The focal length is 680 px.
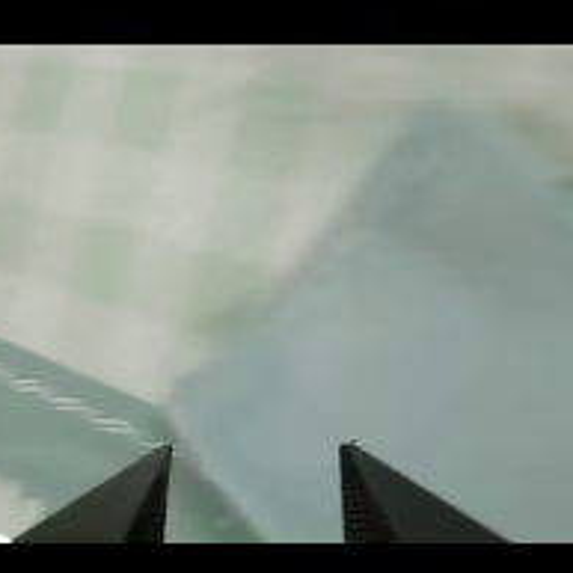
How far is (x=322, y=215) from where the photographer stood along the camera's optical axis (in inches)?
11.13

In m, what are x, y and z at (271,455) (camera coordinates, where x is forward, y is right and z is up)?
(0.290, -0.006, -0.073)

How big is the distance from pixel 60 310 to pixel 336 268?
0.159 metres

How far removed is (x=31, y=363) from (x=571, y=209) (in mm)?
274

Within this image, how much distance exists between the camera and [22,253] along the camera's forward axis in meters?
0.367

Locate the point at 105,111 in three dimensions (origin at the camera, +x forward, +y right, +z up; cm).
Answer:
(34.6, -9.2, 8.9)

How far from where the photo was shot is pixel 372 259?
27.2 centimetres

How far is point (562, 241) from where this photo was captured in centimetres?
23.7

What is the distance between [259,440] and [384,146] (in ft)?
0.436

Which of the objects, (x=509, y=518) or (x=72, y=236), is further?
(x=72, y=236)

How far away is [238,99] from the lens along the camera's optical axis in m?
0.307

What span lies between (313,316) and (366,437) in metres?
0.054

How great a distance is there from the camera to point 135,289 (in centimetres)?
32.9

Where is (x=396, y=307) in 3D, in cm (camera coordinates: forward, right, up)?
(26.6, 4.2, -0.8)

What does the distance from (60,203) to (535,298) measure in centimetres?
24.1

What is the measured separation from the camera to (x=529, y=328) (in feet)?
0.793

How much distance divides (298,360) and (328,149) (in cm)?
8.8

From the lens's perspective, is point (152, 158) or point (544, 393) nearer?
point (544, 393)

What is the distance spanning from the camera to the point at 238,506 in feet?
0.973

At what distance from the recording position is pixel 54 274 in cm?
35.5
